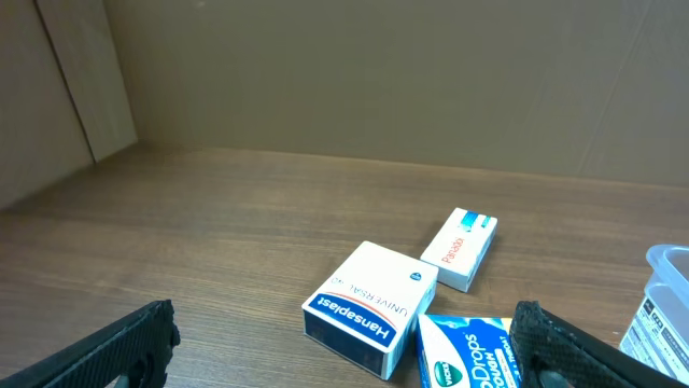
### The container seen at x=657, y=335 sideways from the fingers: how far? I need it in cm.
20.5 cm right

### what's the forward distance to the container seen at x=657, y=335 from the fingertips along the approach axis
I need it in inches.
3.7 in

